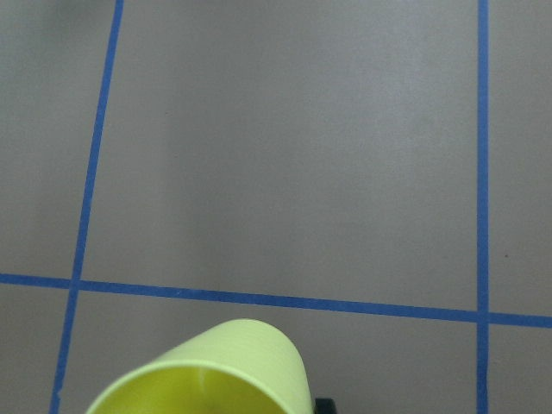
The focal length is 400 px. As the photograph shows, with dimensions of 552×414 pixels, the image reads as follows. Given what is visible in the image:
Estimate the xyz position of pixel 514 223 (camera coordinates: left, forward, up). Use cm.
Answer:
(-22.6, 37.6, -1.7)

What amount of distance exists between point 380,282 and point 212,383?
25.1cm

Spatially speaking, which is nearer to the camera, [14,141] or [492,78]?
[492,78]

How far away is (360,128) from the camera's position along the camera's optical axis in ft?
1.335

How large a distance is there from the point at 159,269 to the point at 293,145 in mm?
186

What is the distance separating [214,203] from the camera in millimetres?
407

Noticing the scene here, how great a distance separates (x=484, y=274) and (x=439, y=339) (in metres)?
0.073

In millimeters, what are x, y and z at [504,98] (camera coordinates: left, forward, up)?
(-230, 398, 107)

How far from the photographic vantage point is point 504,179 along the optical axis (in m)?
0.384

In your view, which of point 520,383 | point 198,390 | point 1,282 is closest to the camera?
point 198,390

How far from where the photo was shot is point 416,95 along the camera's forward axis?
40.8 centimetres

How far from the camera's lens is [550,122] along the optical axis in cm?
39.0

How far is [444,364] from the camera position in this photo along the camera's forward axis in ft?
1.179

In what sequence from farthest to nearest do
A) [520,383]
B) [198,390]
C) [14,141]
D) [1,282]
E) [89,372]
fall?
[14,141] > [1,282] > [89,372] > [520,383] > [198,390]

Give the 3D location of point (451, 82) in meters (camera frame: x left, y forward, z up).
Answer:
(-0.179, 0.407, 0.126)

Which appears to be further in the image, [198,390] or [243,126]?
[243,126]

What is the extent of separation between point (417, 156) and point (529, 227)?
122 millimetres

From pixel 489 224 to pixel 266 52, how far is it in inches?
11.30

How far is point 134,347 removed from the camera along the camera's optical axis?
0.387 metres

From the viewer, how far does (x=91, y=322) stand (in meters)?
0.395

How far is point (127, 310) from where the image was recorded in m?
0.394

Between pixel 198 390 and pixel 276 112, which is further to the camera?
pixel 276 112

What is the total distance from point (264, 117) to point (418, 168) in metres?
0.165
